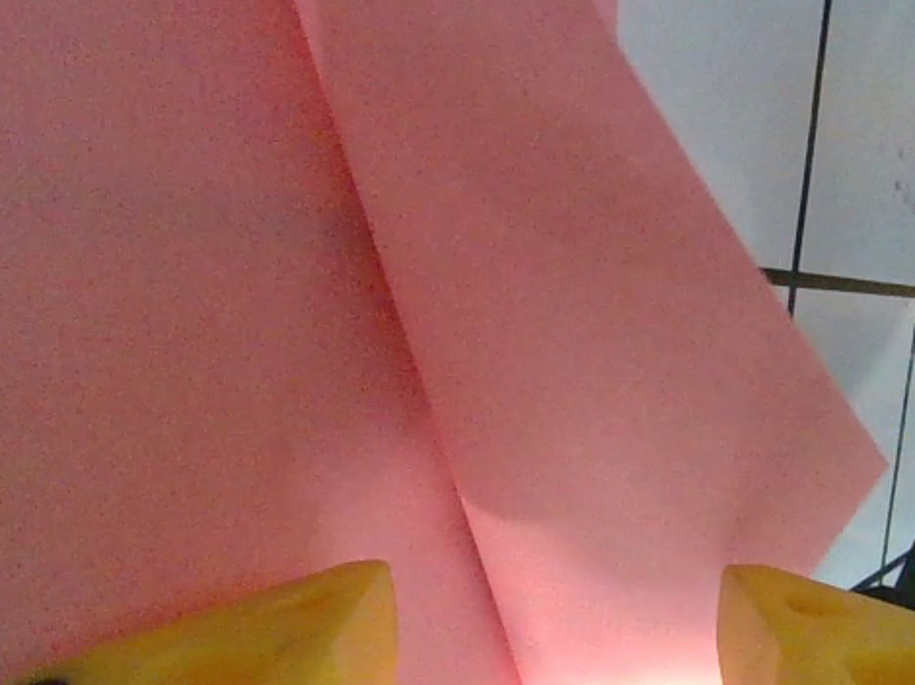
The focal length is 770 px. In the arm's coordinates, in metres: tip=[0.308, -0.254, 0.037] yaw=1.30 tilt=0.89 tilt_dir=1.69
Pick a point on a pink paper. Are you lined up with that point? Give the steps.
Pink paper: at (561, 436)
Spot straight below the gripper: (413, 537)
Offset right in the picture: about 0.012 m
Offset up in the picture: about 0.016 m
Picture right, in the arm's axes = (cos(yaw), sin(yaw)) = (cos(1.30), sin(1.30)) = (0.267, 0.964)
Picture up, in the arm's axes = (-sin(yaw), cos(yaw)) = (-0.964, 0.267)
Move = offset right * picture right + offset up * picture up = 0.012 * (0.267, 0.964) + 0.016 * (-0.964, 0.267) = (-0.012, 0.016) m
Goal = tip + move = (0.308, -0.254) + (-0.012, 0.016) = (0.296, -0.238) m
Length of the move = sqrt((-0.012)^2 + 0.016^2) = 0.02000 m
Lined up (within 0.02 m)? 0.02000 >= 0.02, so no
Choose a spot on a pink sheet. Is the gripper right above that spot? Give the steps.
Pink sheet: at (199, 397)
Spot straight below the gripper: (413, 537)
Offset right in the picture: about -0.029 m
Offset up in the picture: about 0.027 m
Picture right, in the arm's axes = (cos(yaw), sin(yaw)) = (cos(1.30), sin(1.30)) = (0.267, 0.964)
Picture up, in the arm's axes = (-sin(yaw), cos(yaw)) = (-0.964, 0.267)
Move = offset right * picture right + offset up * picture up = -0.029 * (0.267, 0.964) + 0.027 * (-0.964, 0.267) = (-0.034, -0.021) m
Goal = tip + move = (0.308, -0.254) + (-0.034, -0.021) = (0.274, -0.275) m
Length of the move = sqrt((-0.034)^2 + (-0.021)^2) = 0.040 m
Lined up (within 0.02 m)? 0.040 >= 0.02, so no
